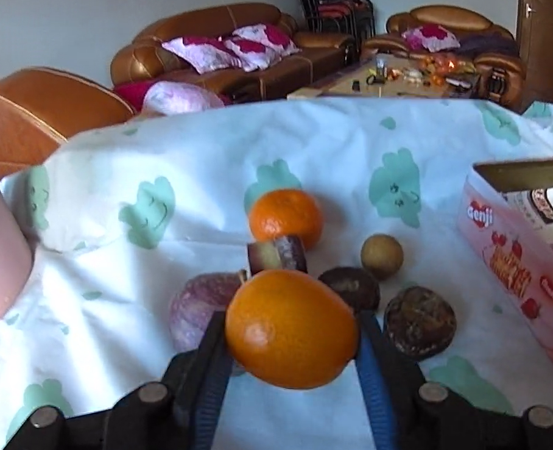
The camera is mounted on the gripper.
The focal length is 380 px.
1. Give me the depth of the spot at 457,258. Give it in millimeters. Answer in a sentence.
It's 227 mm away.
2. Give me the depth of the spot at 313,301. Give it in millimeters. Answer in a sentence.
It's 102 mm away.
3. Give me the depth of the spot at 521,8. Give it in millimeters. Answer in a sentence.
It's 2963 mm away.
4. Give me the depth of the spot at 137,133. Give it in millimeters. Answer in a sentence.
It's 292 mm away.
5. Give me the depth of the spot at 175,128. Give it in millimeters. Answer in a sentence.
It's 290 mm away.
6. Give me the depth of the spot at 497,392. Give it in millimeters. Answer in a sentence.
It's 143 mm away.
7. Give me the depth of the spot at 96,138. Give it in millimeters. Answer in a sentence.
It's 289 mm away.
